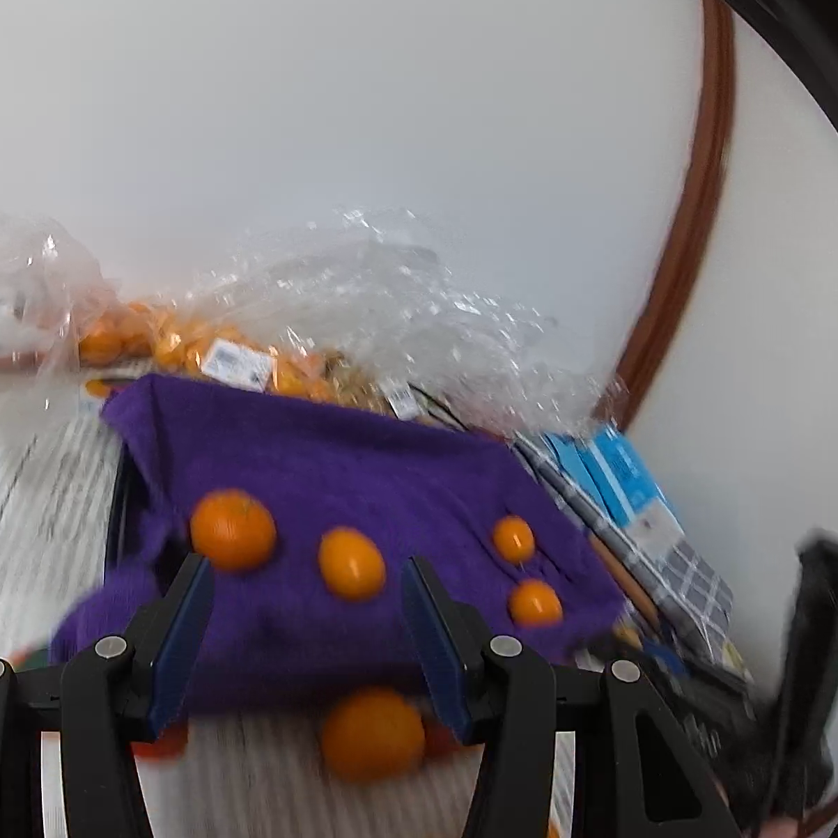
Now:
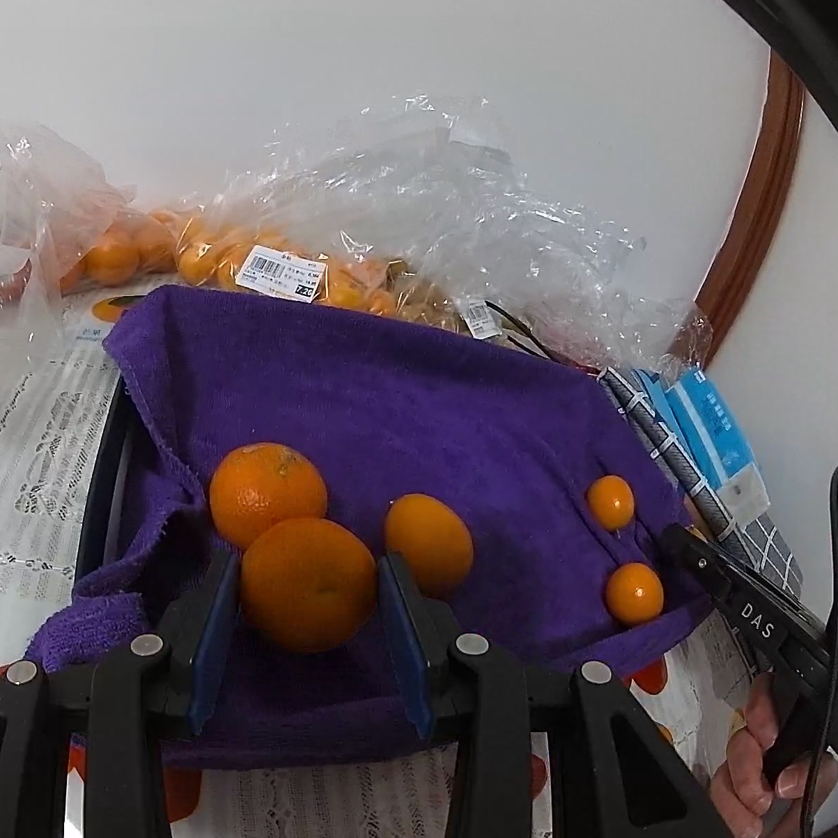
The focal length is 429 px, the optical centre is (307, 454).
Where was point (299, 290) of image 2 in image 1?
[253, 378]
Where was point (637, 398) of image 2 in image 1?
[544, 458]
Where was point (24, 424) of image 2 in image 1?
[38, 472]
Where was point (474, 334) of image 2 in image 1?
[397, 414]
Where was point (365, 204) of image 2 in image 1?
[309, 304]
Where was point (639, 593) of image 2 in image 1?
[537, 604]
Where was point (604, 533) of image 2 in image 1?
[507, 564]
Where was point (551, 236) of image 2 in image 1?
[470, 325]
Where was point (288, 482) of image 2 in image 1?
[249, 518]
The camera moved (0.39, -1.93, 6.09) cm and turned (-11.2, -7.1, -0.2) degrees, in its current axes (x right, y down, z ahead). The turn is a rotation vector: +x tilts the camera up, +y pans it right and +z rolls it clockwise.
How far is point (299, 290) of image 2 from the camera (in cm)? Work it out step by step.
Match in image 1: (253, 378)
Lens distortion: too large to triangulate
Depth ≈ 28.4 cm
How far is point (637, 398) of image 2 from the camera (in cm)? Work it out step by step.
Match in image 1: (544, 458)
Lens distortion: too large to triangulate
Depth ≈ 26.1 cm
